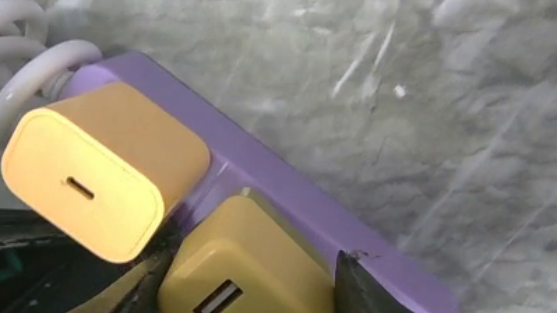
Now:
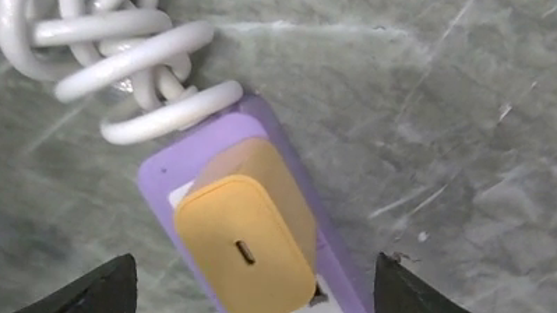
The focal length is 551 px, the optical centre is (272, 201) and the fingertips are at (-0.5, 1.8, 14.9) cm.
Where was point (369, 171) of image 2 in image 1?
[305, 47]
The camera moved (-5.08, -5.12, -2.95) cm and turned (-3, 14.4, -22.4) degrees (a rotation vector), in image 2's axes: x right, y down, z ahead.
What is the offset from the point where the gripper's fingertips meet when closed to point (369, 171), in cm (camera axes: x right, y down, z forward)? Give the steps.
Match in image 1: (305, 47)
Lens distortion: small
Without the rotation = (305, 47) rotated by (3, -14.4, 22.4) degrees = (232, 13)
Parallax in y = 13 - 171 = -158 px
Pixels from centre = 13 - 201 = -188 px
Depth = (focal length × move down - pixels from centre × move ahead) / parallax = (551 × (-5.12) - (-188) × (-2.95)) / (-158) = (-2821.12 - 554.6) / (-158) = -3375.72 / (-158) = 21.4 cm
Right of the camera = (x - centre x) × depth / focal length = (369 - 272) × 21.4 / 551 = 3.8 cm
Down from the camera = (y - centre y) × depth / focal length = (171 - 201) × 21.4 / 551 = -1.2 cm
Offset = (right, down, depth) - fingertips = (3.8, -1.2, 21.4) - (-0.5, 1.8, 14.9) = (4.3, -3.0, 6.5) cm
Would closing now pinch that exact spot? no
